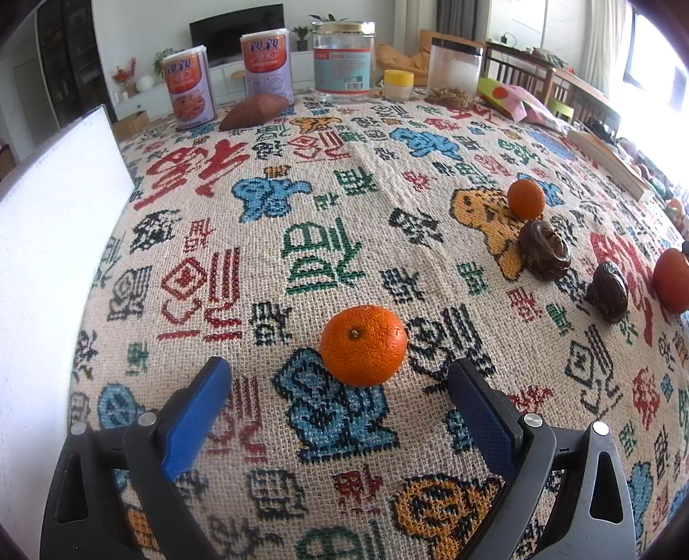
- Taking depth into account, what's the distance between pixel column 113, row 168 and pixel column 237, row 55?
- 2654 millimeters
- depth check: pixel column 388, row 116 vs pixel column 237, row 55, which is farther
- Pixel column 237, row 55
- Please report the distance between the lens and pixel column 113, row 168.
- 169 millimeters
- is the camera less than 260 millimeters away from pixel column 150, row 255
Answer yes or no.
- Yes
- Pick the nearer of pixel column 346, row 387 and pixel column 544, row 203.
- Pixel column 346, row 387
